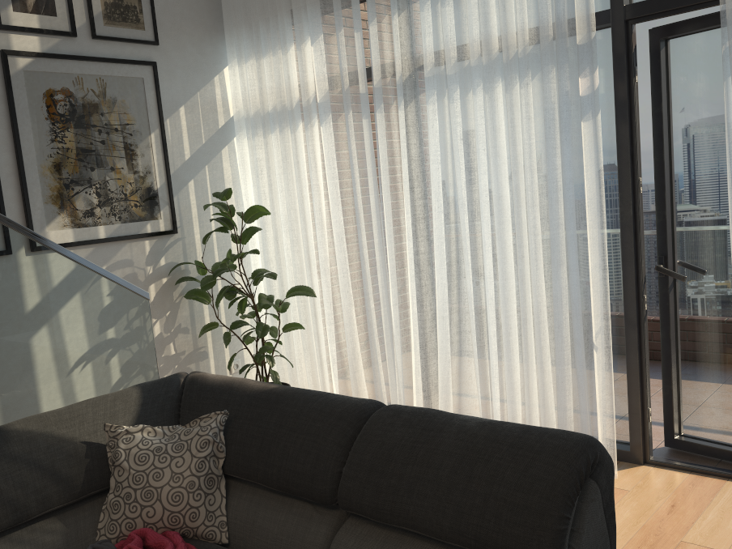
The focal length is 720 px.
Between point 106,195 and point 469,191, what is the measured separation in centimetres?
196

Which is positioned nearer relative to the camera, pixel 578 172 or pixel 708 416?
pixel 578 172

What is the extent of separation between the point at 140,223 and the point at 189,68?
1011mm

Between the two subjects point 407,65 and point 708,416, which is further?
point 407,65

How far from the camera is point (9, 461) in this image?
2.08 m

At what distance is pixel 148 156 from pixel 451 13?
1870 millimetres

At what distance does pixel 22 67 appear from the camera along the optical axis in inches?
140

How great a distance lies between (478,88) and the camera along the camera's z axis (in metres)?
3.37

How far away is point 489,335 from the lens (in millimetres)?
3526

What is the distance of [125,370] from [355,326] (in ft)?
5.38

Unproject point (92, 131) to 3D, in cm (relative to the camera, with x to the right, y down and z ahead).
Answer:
(-146, -76, 383)

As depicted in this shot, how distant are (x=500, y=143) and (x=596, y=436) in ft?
4.69

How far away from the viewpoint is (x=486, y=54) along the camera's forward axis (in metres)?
3.30

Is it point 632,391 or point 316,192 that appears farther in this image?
point 316,192

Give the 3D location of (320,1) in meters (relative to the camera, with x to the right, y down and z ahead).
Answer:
(-0.25, -1.47, 3.87)

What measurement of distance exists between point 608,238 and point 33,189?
2822 millimetres

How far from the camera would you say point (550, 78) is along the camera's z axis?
312 centimetres

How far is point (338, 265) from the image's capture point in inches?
161

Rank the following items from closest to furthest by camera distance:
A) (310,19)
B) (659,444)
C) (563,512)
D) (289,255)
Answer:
(563,512)
(659,444)
(310,19)
(289,255)

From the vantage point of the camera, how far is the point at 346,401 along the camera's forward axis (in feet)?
7.05

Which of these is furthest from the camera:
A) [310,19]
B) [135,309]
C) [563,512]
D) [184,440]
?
[310,19]

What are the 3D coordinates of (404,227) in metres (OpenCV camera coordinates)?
(0.21, -0.25, 3.86)

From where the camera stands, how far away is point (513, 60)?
3.24 metres
